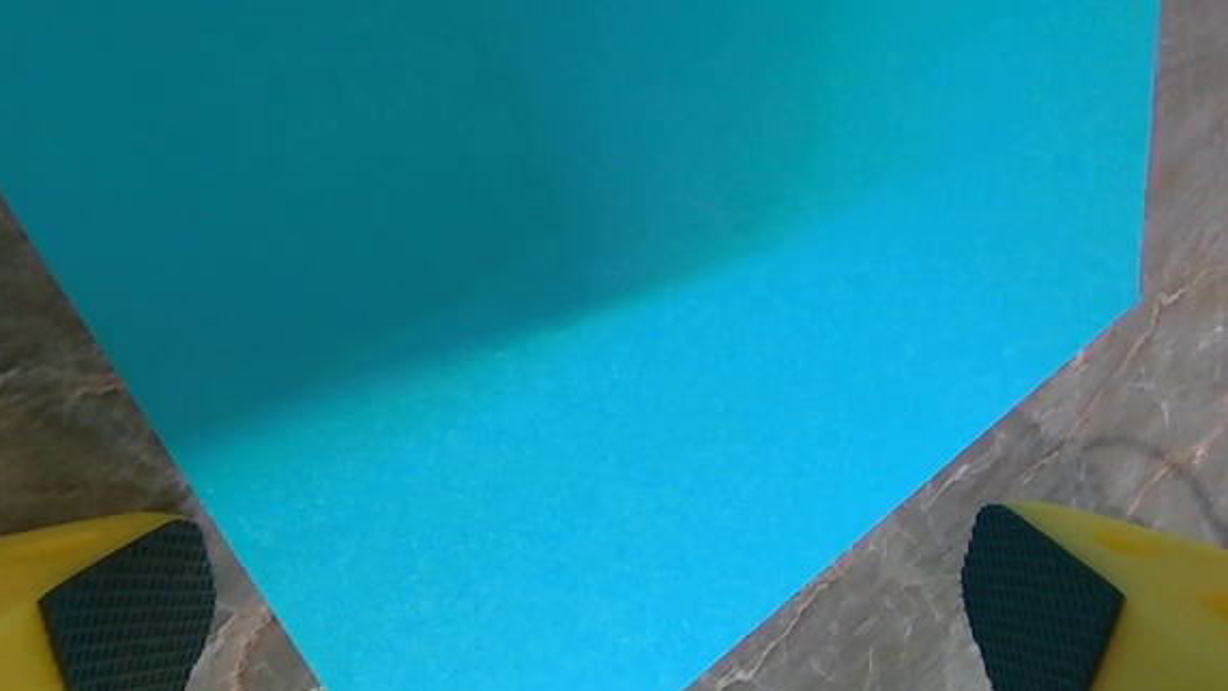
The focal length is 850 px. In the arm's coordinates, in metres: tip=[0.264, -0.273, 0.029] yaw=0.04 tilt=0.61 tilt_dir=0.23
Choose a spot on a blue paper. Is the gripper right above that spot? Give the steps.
Blue paper: pixel (569, 142)
Going straight down, the gripper lands at: (491, 451)
Error right in the image ≈ 0.013 m
Error up in the image ≈ 0.039 m
Image right, in the arm's axes = (cos(yaw), sin(yaw)) = (cos(0.04), sin(0.04)) = (0.999, 0.040)
Image up, in the arm's axes = (-sin(yaw), cos(yaw)) = (-0.040, 0.999)
Move = error right × image right + error up × image up = 0.013 × (0.999, 0.040) + 0.039 × (-0.040, 0.999) = (0.011, 0.039) m
New position = tip + move = (0.264, -0.273) + (0.011, 0.039) = (0.275, -0.234) m
Distance to move = √(0.011² + 0.039²) = 0.041 m
Lined up (within 0.02 m)? 0.041 ≥ 0.02, so no
